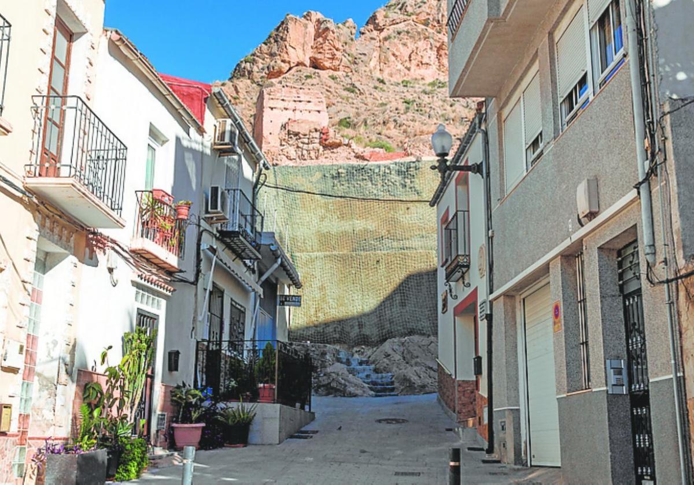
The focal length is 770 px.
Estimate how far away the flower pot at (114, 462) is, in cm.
978.9
